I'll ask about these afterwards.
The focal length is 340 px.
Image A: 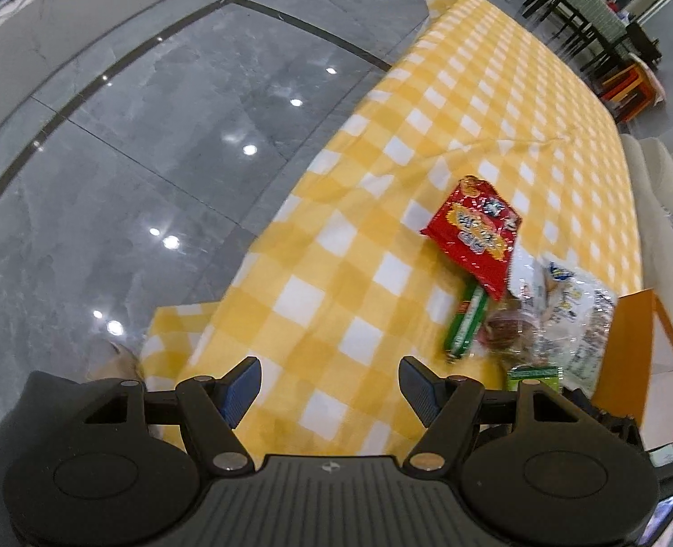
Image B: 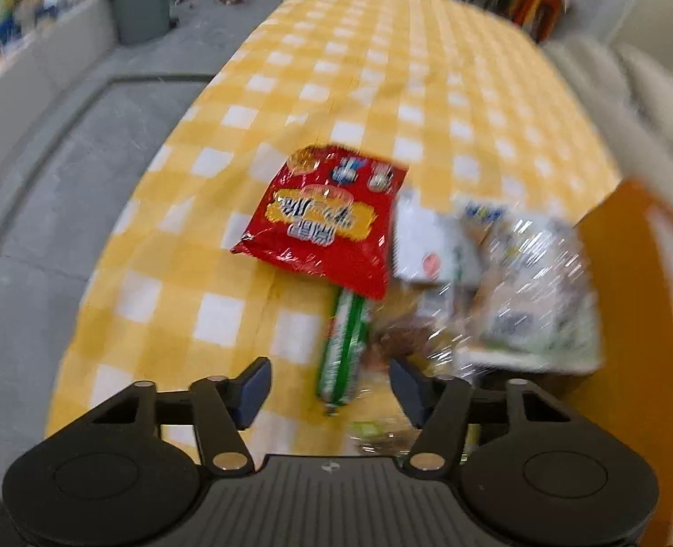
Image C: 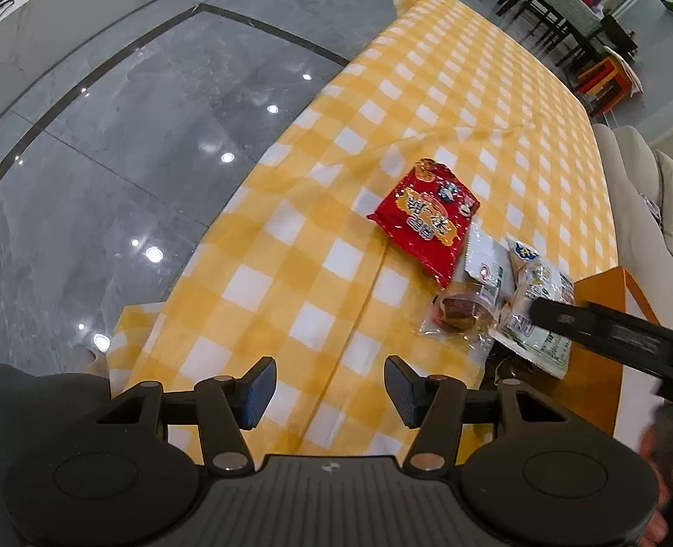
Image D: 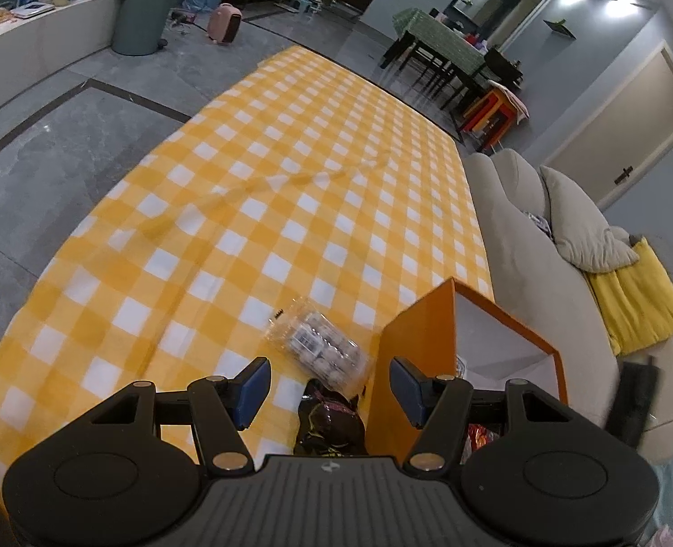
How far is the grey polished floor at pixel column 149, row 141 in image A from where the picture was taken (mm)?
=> 662mm
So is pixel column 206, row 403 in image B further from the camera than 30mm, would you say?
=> yes
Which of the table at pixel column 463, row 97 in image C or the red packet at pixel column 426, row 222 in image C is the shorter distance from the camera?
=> the red packet
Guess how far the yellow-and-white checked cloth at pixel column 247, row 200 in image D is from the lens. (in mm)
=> 386mm
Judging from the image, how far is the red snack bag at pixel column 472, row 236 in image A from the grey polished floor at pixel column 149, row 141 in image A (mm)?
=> 737mm
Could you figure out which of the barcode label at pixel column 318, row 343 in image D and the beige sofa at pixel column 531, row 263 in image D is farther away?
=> the beige sofa
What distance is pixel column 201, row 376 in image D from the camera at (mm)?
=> 252mm
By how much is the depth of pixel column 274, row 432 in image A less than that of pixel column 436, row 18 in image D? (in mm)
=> 2192mm
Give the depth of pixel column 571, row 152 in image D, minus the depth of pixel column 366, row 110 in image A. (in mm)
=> 1811mm
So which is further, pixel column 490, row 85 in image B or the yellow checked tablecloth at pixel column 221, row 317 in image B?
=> pixel column 490, row 85 in image B
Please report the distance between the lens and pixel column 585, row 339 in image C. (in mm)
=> 134mm
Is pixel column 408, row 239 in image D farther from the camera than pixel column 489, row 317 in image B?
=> yes
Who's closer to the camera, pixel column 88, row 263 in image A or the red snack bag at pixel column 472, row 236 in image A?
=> the red snack bag at pixel column 472, row 236 in image A
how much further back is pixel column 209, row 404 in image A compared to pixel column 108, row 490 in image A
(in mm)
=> 39mm
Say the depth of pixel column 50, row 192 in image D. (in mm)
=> 629mm
